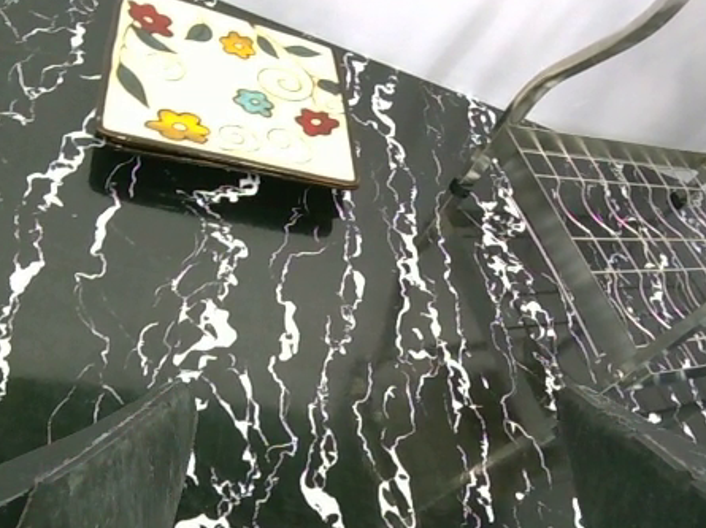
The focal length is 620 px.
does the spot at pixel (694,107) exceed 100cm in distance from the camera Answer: Nope
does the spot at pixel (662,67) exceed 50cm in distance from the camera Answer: Yep
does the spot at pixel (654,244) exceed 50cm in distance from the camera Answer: Yep
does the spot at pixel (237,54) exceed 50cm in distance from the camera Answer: Yep
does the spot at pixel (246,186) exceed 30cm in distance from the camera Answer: Yep
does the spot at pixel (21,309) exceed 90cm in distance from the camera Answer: Nope
